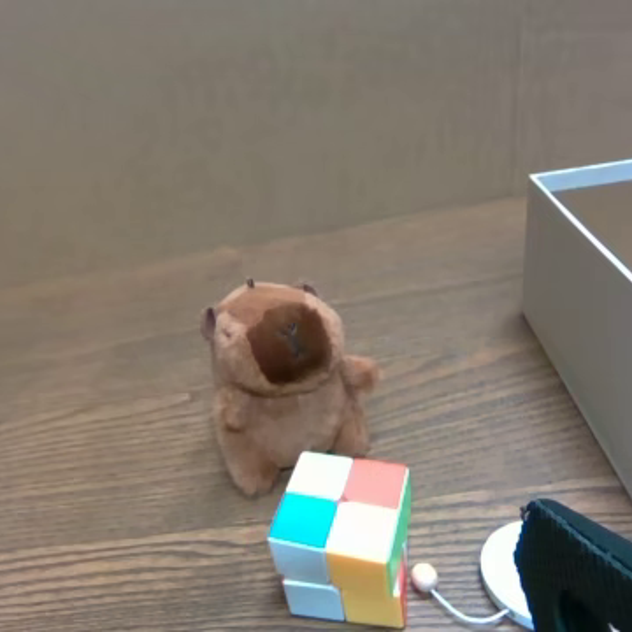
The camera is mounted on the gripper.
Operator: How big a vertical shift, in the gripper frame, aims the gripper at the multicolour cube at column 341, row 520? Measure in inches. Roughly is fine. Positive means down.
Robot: 4
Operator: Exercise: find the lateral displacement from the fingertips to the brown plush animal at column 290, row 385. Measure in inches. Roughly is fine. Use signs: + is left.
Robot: -1
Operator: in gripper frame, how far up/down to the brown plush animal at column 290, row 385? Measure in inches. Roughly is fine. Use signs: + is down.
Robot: 3
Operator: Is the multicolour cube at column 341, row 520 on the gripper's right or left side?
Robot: right
